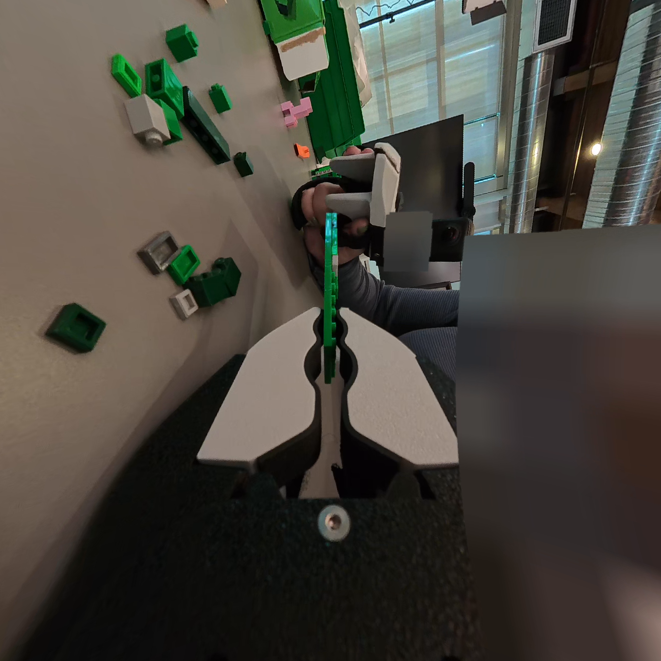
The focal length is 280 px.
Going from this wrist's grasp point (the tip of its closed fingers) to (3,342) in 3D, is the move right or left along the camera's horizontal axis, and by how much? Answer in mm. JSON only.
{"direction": "left", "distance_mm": 58}

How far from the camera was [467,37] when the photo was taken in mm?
3237

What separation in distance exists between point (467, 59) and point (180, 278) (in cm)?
490.4

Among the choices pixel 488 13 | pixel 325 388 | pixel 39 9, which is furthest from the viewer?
pixel 488 13

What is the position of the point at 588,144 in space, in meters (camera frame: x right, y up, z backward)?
(2.702, 1.955, -2.908)

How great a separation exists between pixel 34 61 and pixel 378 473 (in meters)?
0.13

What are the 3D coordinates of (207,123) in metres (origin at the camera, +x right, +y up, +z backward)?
(-0.056, 0.094, -0.126)

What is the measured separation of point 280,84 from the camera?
1.287 ft

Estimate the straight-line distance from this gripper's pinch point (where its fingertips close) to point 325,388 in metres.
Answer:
0.17

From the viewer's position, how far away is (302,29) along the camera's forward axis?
0.37 metres

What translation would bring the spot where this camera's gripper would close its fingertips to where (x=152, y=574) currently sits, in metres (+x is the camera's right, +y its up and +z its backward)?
(-0.028, -0.047, 0.101)

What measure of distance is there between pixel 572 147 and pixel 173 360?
4730 mm

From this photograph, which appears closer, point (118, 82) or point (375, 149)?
point (118, 82)

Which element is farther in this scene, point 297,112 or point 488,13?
point 488,13

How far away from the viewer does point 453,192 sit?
9.501 ft

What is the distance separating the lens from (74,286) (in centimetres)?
6.3

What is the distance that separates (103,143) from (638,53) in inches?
128.91

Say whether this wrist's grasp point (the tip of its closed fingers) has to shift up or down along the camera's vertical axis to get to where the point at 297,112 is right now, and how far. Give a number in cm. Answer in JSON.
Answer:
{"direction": "up", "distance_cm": 28.2}

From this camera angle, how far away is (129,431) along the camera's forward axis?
6.9 cm

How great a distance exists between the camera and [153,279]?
0.09 metres

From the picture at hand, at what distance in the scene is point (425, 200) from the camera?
115.36 inches

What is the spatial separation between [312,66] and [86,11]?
41.3 cm

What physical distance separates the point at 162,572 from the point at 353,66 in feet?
2.79

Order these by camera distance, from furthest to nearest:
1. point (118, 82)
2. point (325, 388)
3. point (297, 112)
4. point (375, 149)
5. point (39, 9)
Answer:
1. point (297, 112)
2. point (325, 388)
3. point (375, 149)
4. point (118, 82)
5. point (39, 9)

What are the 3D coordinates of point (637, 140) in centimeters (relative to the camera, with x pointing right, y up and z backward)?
(218.6, 135.3, -197.3)

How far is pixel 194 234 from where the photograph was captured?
4.45 inches

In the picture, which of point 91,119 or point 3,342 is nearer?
point 3,342
